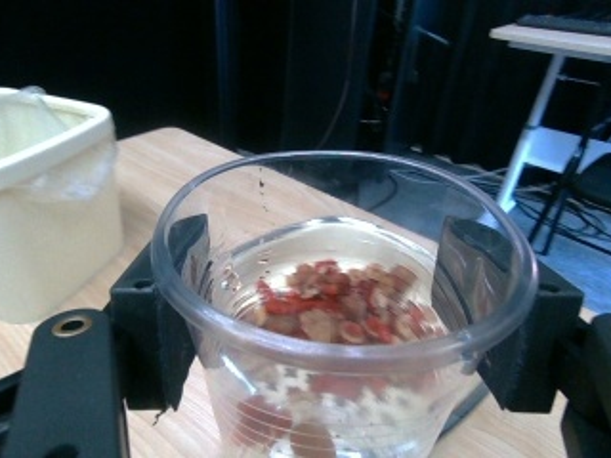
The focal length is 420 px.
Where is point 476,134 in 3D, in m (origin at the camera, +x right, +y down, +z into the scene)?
(0.831, -0.461, 2.067)

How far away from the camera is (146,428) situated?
278 millimetres

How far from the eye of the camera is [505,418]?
0.31 meters

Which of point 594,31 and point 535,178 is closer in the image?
point 594,31

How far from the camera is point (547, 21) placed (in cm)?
135.3

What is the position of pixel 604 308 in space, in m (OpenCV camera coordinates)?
(0.972, 0.259, 1.401)

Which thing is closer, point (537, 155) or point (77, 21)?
point (77, 21)

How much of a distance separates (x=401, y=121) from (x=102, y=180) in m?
1.50

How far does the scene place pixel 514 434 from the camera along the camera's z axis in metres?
0.30

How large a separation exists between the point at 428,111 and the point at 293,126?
0.85 metres

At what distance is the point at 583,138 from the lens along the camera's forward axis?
1183mm

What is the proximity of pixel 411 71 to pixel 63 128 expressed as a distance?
1351mm

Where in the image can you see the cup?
(342, 315)

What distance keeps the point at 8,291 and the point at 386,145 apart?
58.68 inches

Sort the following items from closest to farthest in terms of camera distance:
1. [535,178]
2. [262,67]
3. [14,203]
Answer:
[14,203] → [262,67] → [535,178]

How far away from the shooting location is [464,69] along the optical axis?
6.398 feet

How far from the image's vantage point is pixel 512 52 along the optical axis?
5.970 feet

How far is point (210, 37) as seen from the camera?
144.0 cm
